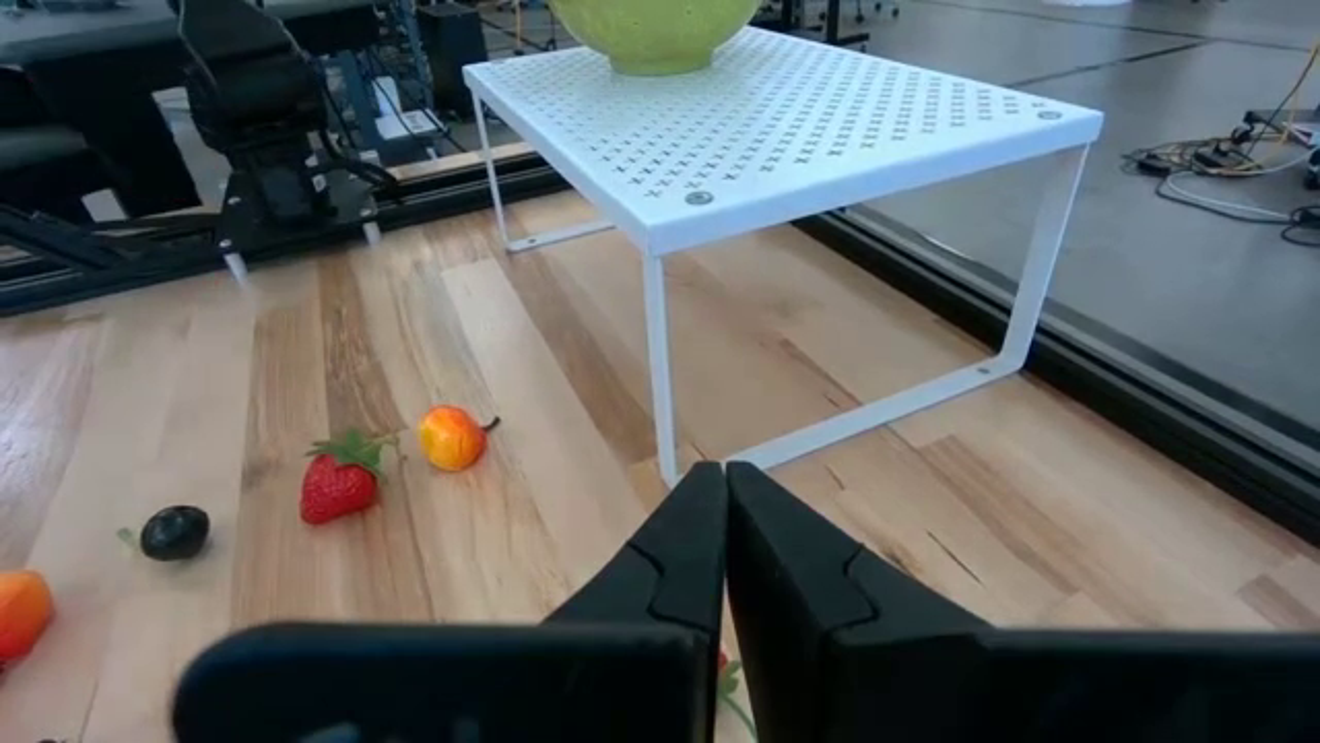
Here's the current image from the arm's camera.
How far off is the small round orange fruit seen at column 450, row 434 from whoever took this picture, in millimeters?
326 mm
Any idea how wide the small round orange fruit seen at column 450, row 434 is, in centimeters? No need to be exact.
3 cm
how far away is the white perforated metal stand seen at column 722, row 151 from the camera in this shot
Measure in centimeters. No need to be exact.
28 cm
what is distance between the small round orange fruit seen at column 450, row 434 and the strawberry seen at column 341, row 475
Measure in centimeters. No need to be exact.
5 cm
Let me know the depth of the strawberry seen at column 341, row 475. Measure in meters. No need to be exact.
0.30 m
